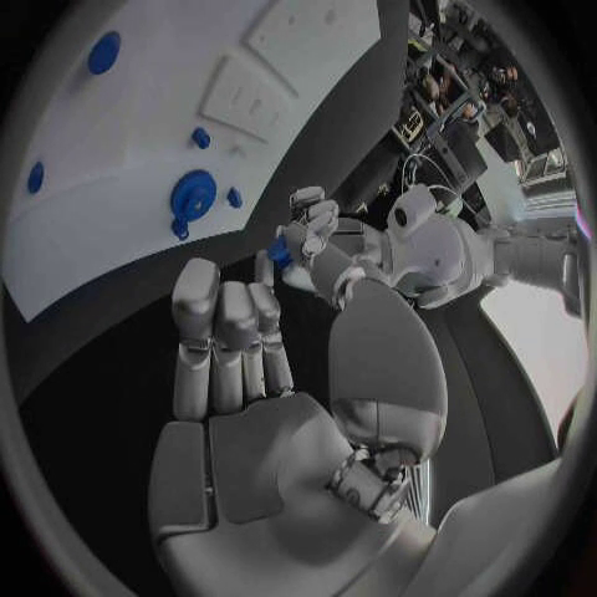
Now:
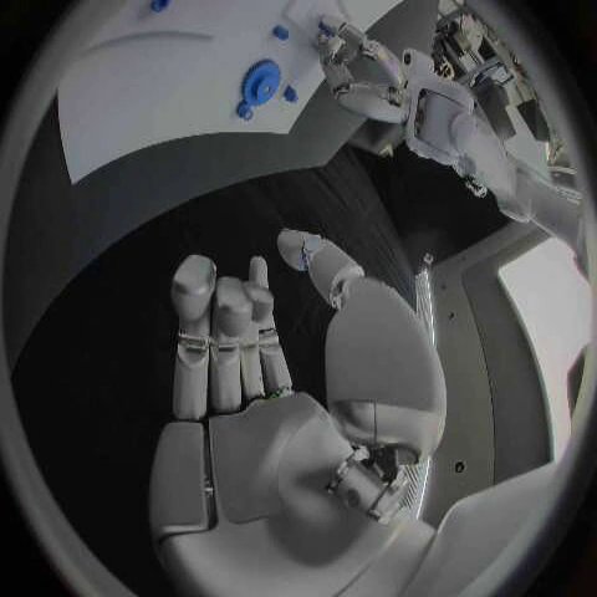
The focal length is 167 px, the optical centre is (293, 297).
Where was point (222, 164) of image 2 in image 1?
[171, 275]
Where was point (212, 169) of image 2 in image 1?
[161, 282]
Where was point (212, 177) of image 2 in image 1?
[163, 287]
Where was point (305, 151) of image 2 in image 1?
[269, 236]
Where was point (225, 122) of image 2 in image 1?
[162, 244]
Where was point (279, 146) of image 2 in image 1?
[236, 241]
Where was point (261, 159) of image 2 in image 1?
[218, 258]
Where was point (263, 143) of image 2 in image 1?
[215, 245]
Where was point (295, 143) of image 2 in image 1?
[255, 233]
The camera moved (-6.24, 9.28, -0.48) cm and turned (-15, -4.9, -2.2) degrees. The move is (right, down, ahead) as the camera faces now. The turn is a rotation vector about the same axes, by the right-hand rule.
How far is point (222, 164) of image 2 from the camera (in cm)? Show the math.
Match in image 1: (171, 275)
Lens distortion: too large to triangulate
Depth ≈ 26.1 cm
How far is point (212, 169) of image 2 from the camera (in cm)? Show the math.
Match in image 1: (161, 282)
Lens distortion: too large to triangulate
Depth ≈ 25.2 cm
